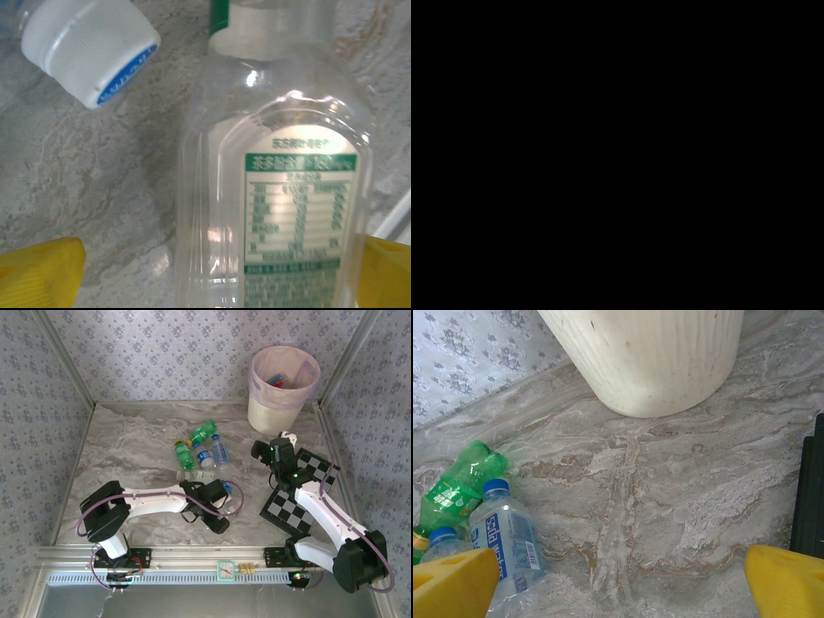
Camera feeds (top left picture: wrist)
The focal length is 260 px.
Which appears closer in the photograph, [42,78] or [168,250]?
[42,78]

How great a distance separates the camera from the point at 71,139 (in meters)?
0.103

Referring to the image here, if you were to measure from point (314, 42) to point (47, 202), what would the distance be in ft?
0.436

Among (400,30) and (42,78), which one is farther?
(400,30)

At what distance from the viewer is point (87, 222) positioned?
0.360ft

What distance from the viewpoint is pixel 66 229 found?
10.9 centimetres

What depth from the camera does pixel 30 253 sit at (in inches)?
3.03

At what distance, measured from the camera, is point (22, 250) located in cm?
7.9

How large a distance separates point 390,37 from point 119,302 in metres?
0.176

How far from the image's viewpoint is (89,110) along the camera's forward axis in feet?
0.336

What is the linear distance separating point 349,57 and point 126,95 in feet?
0.331

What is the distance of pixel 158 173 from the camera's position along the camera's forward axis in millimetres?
111

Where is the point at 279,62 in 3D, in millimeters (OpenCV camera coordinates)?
(32, -39, 110)

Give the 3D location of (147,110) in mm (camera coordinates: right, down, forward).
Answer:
(-24, -18, 106)

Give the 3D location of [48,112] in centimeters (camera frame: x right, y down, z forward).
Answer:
(-6.1, -1.6, 10.0)

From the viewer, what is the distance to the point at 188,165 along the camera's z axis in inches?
4.36

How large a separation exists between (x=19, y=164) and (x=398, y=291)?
0.133 meters

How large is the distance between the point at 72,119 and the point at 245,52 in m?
0.075

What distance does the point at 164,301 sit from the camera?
0.122m

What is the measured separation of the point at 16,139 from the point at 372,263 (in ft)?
0.434
